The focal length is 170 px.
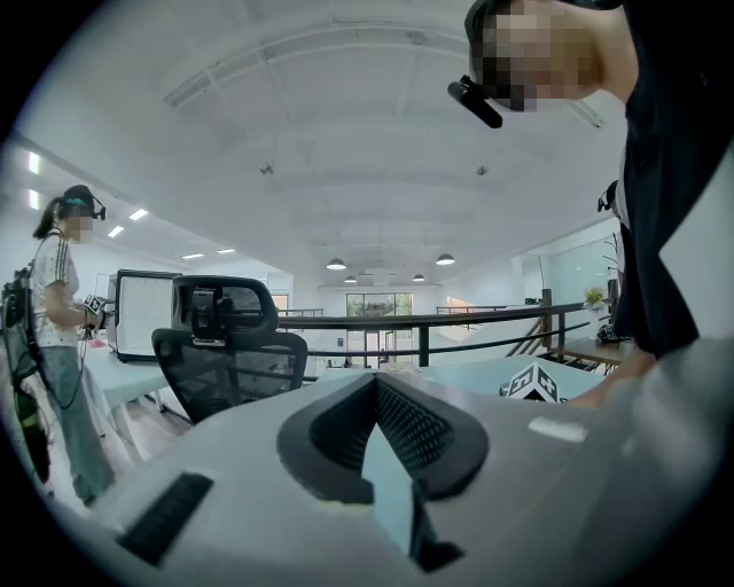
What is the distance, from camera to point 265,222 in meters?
3.565

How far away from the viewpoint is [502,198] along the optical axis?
11.215ft

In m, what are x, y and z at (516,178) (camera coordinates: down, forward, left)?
(-2.470, 2.729, -3.132)

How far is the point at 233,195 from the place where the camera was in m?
2.457

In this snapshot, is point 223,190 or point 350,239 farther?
point 350,239

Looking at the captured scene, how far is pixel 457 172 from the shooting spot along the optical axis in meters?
2.936

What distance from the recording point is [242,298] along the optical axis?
409 millimetres

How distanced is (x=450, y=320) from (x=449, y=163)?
3.262 meters

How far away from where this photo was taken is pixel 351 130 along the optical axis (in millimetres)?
2100

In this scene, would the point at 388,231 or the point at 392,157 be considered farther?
the point at 388,231

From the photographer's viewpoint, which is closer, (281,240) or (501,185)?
(501,185)

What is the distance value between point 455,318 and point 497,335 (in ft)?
7.392

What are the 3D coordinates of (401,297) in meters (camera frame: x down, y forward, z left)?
(0.249, 6.459, -1.081)

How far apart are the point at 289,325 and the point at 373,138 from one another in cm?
301.9

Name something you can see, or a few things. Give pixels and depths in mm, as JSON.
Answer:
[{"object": "black office chair", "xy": [228, 343], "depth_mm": 371}]

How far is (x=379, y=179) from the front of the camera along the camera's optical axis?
3310mm

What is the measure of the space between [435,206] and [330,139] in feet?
10.020

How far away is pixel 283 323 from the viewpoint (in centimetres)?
105.5
